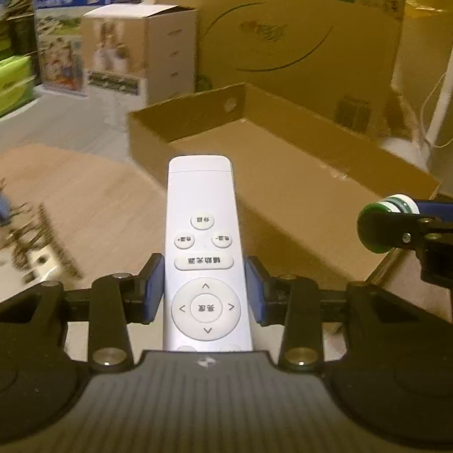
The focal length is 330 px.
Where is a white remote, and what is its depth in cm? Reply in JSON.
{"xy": [206, 313], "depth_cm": 12.5}
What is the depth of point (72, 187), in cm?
37.5
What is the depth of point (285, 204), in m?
0.366
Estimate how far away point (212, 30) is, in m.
0.483
